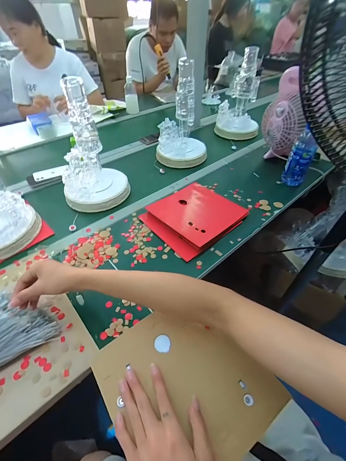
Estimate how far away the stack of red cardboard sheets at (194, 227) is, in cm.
65.6
